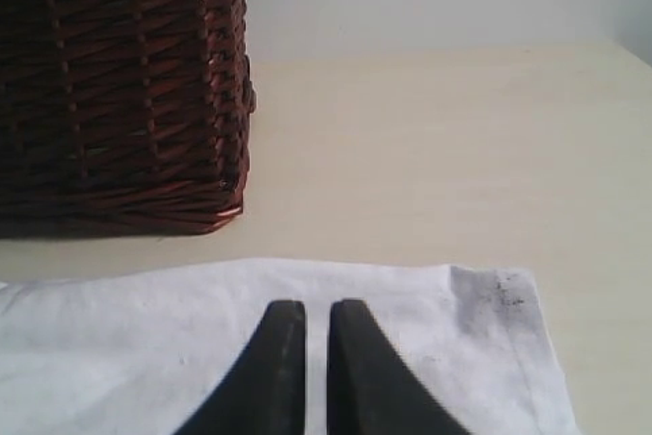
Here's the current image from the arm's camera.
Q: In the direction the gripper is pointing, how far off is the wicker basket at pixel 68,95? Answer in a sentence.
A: Only counting the approach direction, the wicker basket at pixel 68,95 is forward of the fingertip plane by 286 mm.
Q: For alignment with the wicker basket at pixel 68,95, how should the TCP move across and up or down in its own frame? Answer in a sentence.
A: The alignment correction needed for the wicker basket at pixel 68,95 in the tool frame is 142 mm left and 29 mm down.
